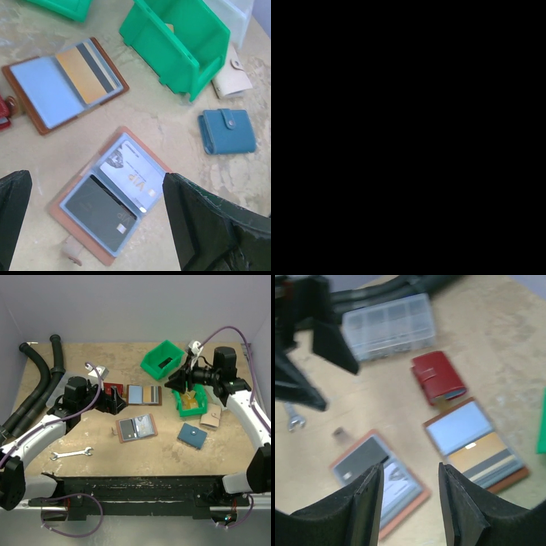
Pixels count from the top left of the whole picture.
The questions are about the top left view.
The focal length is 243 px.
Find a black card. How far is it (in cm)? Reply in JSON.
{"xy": [100, 213], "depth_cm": 30.2}
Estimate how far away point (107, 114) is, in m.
0.361
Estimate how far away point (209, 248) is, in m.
0.084
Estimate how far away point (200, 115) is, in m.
0.422
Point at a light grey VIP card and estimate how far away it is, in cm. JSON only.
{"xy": [131, 172], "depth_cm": 32.6}
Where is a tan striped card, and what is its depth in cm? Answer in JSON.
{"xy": [86, 70], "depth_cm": 34.9}
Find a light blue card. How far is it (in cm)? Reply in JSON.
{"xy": [43, 91], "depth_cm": 32.1}
